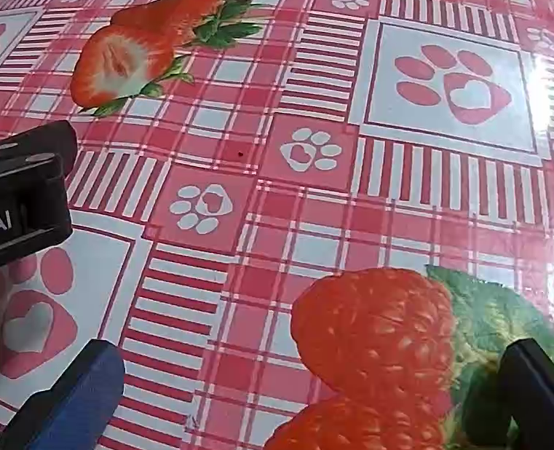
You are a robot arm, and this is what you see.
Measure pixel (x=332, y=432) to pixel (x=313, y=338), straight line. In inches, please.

1.0 inches.

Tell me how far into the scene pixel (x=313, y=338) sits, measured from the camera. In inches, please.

4.6 inches.

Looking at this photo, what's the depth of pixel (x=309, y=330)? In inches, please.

4.6 inches.

